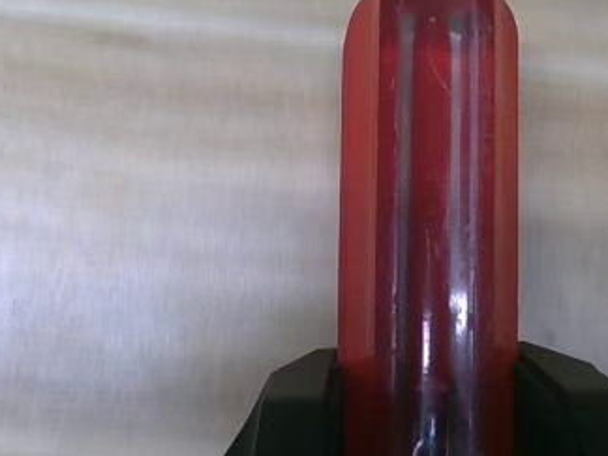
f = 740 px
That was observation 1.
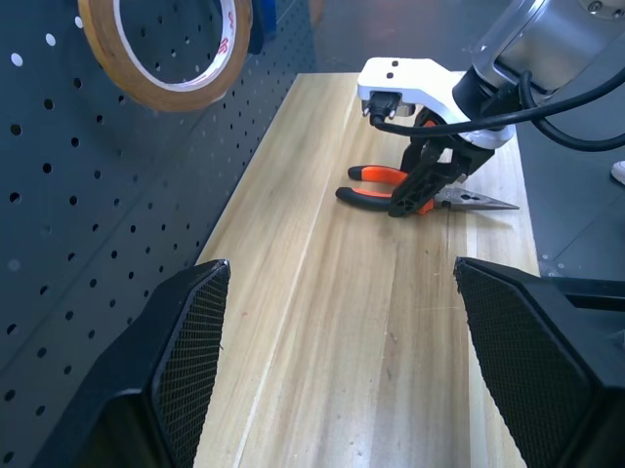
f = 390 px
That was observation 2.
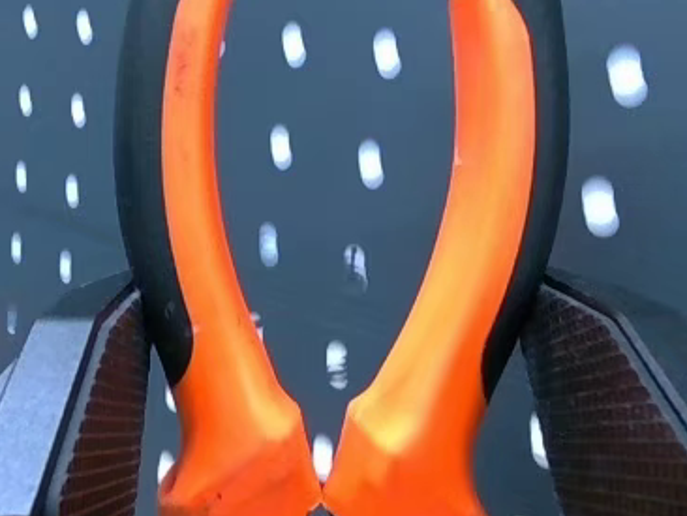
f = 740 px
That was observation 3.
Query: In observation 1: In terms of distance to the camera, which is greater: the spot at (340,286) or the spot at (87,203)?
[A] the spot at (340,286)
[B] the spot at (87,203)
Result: [B]
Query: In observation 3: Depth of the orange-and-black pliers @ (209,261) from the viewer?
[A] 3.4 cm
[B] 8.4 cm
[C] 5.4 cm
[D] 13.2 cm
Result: [B]
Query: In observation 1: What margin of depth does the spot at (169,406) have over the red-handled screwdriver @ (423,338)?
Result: 2.4 cm
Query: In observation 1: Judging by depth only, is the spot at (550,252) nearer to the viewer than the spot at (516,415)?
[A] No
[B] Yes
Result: [A]
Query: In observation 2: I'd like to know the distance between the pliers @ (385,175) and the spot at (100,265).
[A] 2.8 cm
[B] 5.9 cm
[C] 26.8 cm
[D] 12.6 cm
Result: [C]
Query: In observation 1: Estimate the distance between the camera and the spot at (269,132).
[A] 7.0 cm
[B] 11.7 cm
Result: [B]
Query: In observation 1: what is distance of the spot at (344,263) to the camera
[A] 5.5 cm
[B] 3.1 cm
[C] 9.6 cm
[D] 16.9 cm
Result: [C]
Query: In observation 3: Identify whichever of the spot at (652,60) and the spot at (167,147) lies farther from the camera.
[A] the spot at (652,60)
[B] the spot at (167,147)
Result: [A]
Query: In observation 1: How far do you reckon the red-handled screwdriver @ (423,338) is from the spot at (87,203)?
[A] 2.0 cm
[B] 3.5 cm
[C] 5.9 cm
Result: [C]
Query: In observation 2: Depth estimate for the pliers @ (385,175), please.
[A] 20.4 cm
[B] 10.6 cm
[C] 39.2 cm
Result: [C]
